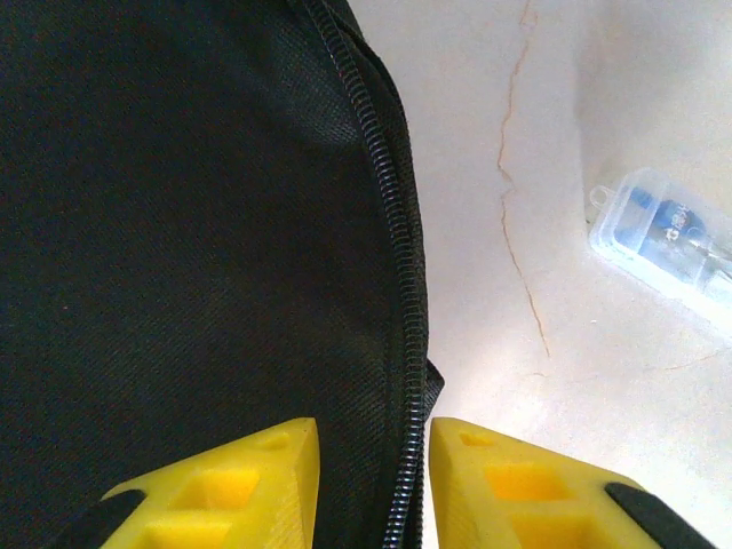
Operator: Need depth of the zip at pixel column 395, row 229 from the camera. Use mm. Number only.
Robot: 112
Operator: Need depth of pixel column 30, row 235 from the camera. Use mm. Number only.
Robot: 156
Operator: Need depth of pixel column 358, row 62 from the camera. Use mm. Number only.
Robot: 107
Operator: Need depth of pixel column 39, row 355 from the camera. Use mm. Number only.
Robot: 150
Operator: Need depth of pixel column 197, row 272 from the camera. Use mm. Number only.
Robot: 150
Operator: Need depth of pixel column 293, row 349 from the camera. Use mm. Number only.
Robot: 143
